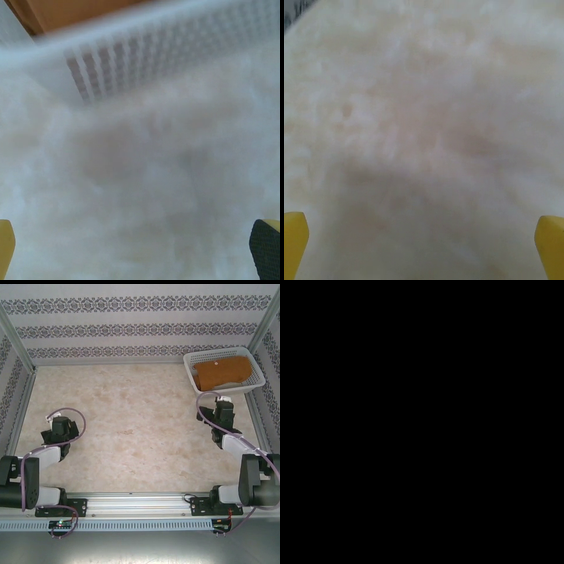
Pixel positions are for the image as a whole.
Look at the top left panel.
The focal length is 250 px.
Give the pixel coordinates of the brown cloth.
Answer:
(77, 3)

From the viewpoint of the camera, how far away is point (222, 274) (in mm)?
165

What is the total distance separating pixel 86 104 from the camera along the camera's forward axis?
0.229 metres

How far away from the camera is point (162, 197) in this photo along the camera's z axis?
19.2 cm

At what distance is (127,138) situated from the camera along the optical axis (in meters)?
0.217

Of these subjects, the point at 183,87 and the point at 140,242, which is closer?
the point at 140,242

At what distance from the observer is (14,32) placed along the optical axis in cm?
17.5

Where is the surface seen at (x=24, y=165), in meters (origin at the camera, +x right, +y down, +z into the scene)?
(-0.100, 0.022, 0.208)

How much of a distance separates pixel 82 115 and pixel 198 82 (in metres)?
0.118

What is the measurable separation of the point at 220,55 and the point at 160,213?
174 mm

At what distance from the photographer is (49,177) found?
0.202 meters

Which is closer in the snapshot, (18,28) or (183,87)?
(18,28)

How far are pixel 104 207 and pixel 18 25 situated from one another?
0.506 ft

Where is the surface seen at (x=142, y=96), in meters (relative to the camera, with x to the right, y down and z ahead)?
(0.002, -0.042, 0.238)

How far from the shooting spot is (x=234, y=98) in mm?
234

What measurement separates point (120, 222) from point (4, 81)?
193mm

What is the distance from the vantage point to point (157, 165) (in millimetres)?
204
